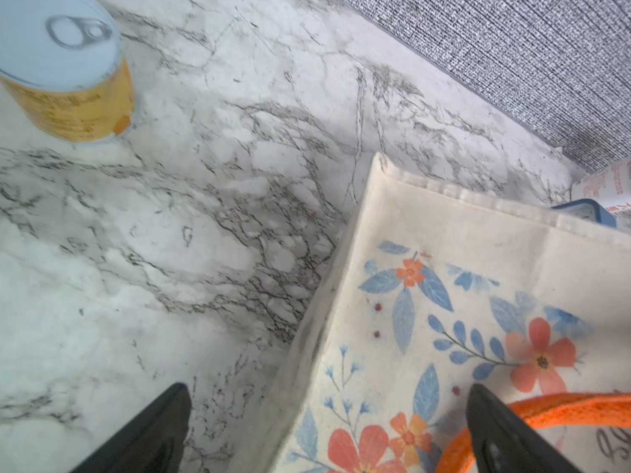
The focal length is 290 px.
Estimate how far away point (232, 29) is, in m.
0.293
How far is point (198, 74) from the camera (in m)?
0.268
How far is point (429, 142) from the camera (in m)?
0.381
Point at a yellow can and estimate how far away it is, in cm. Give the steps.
Location: (54, 62)
Edges: (9, 92), (107, 12)
Apparent size = √((107 − 9)² + (92 − 12)²) = 127 px
True size ≈ 7.5 cm
Distance from the camera = focal length × true size / apparent size = 290 × 7.5 / 127 = 17.1 cm
